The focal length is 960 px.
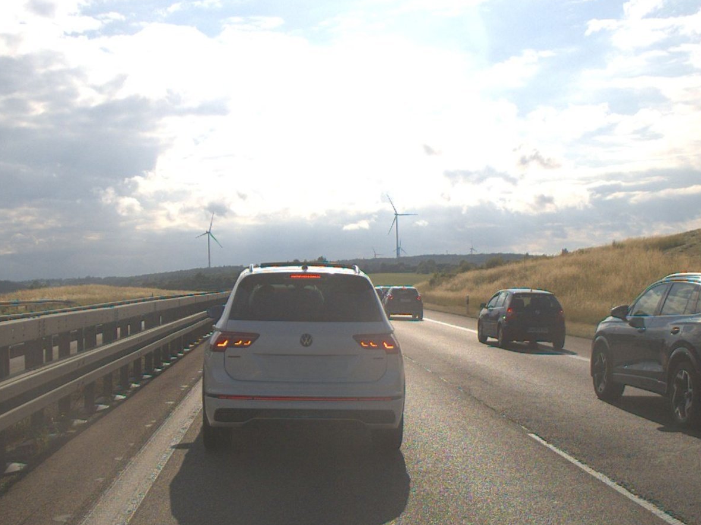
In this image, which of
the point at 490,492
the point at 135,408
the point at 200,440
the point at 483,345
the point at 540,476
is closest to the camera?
the point at 490,492

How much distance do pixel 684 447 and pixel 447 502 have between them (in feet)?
11.9

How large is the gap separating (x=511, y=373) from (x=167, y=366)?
257 inches

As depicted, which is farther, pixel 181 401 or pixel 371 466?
pixel 181 401

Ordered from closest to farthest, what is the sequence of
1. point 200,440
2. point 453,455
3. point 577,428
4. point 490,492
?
1. point 490,492
2. point 453,455
3. point 200,440
4. point 577,428

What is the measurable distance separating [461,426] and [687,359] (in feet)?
8.36

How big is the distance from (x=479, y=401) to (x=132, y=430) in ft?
15.9

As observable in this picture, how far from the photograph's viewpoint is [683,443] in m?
9.41

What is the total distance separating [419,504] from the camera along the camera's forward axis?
674 centimetres

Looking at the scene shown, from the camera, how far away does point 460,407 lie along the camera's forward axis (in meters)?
11.9

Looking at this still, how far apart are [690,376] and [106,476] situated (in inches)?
242

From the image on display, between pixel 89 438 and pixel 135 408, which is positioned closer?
pixel 89 438

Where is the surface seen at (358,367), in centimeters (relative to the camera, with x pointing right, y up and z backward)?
(6, -83, -797)

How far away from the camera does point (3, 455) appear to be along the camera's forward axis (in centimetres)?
816

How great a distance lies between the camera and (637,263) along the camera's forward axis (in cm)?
5951

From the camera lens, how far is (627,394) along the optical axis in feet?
42.3

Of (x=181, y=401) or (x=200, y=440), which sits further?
(x=181, y=401)

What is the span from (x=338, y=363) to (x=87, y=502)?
2.33m

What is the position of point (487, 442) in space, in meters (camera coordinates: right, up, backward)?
(1.32, -1.66, -9.32)

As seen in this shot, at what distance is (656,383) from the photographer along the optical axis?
38.2 feet

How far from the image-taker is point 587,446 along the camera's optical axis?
926cm

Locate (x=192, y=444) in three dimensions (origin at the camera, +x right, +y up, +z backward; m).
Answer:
(-1.49, -1.64, -8.98)

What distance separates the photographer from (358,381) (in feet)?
26.0
